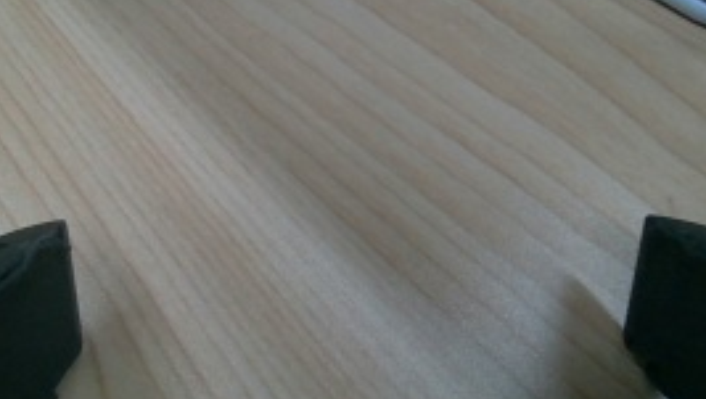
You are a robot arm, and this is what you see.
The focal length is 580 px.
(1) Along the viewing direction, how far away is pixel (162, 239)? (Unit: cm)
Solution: 10.4
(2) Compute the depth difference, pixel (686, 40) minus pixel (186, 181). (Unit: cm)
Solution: 2.7
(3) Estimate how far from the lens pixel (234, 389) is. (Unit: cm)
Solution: 9.3
